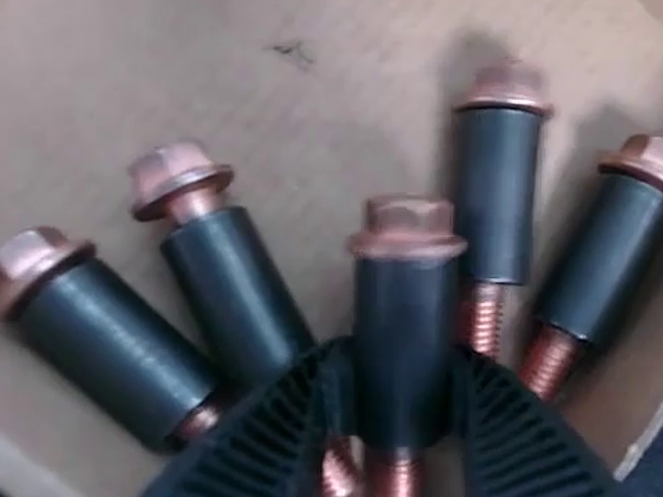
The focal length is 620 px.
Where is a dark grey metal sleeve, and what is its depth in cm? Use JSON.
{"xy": [85, 321], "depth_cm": 11.7}
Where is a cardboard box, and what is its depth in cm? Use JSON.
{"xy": [125, 40], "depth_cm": 13.8}
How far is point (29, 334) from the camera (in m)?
0.120
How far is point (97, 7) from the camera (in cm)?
13.8
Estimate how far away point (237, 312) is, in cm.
12.3
